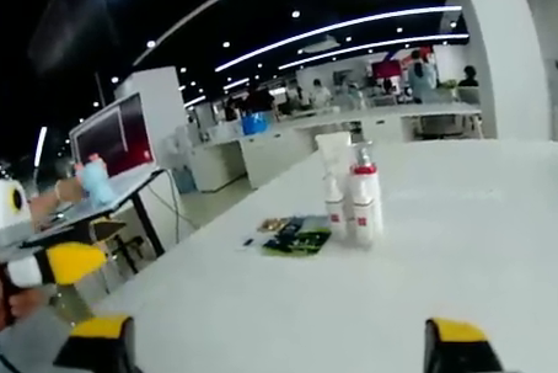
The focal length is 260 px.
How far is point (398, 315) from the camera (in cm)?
26.0
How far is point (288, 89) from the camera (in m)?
4.95
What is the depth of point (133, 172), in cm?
63.4
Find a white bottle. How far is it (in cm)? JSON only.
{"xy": [336, 202], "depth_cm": 41.5}
